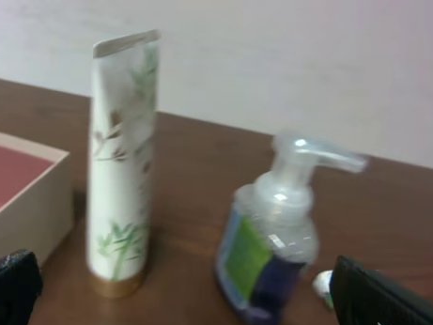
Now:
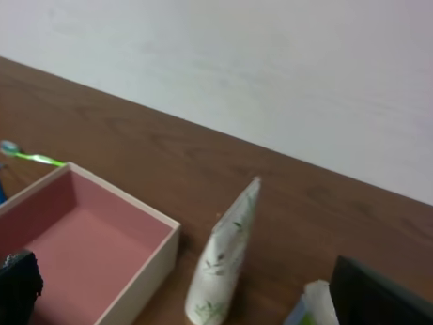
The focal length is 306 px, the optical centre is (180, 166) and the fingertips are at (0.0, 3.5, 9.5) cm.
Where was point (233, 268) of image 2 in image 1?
[138, 159]
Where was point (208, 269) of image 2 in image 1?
[100, 150]
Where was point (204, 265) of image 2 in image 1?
[93, 144]
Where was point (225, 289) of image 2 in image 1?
[134, 196]
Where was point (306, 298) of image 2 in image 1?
[237, 202]
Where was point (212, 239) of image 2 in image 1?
[94, 75]
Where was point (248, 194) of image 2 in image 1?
[145, 44]
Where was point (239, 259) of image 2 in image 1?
[145, 147]
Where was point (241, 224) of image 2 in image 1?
[140, 78]
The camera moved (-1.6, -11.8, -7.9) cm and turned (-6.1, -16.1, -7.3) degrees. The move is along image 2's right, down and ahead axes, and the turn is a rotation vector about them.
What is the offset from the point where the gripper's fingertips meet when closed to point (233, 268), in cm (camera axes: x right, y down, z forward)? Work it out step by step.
In image 1: (138, 159)
Lens distortion: small
Corrected for the turn = (138, 159) rotated by (6.1, 16.1, 7.3) degrees = (228, 126)
Shift in y = 126 - 268 = -142 px
Pixels from centre = 126 - 166 = -40 px
Depth = (focal length * move down - pixels from centre * move ahead) / shift = (306 * (-11.8) - (-40) * (-7.9)) / (-142) = (-3610.8 - 316) / (-142) = -3926.8 / (-142) = 27.7 cm
Right of the camera = (x - centre x) * depth / focal length = (233 - 180) * 27.7 / 306 = 4.8 cm
Down from the camera = (y - centre y) * depth / focal length = (268 - 166) * 27.7 / 306 = 9.2 cm
Offset = (right, down, depth) - fingertips = (4.8, 9.2, 27.7) - (0.0, 3.5, 9.5) = (4.8, 5.7, 18.2) cm
Is that point where the fingertips would close? no
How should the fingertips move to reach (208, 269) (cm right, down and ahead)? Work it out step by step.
In image 1: (100, 150)
Lens distortion: small
Corrected for the turn = (100, 150) rotated by (6.1, 16.1, 7.3) degrees = (192, 113)
Shift in y = 113 - 269 = -156 px
Pixels from centre = 113 - 166 = -53 px
Depth = (focal length * move down - pixels from centre * move ahead) / shift = (306 * (-11.8) - (-53) * (-7.9)) / (-156) = (-3610.8 - 418.7) / (-156) = -4029.5 / (-156) = 25.8 cm
Right of the camera = (x - centre x) * depth / focal length = (208 - 180) * 25.8 / 306 = 2.4 cm
Down from the camera = (y - centre y) * depth / focal length = (269 - 166) * 25.8 / 306 = 8.7 cm
Offset = (right, down, depth) - fingertips = (2.4, 8.7, 25.8) - (0.0, 3.5, 9.5) = (2.4, 5.2, 16.3) cm
Is that point where the fingertips would close? no
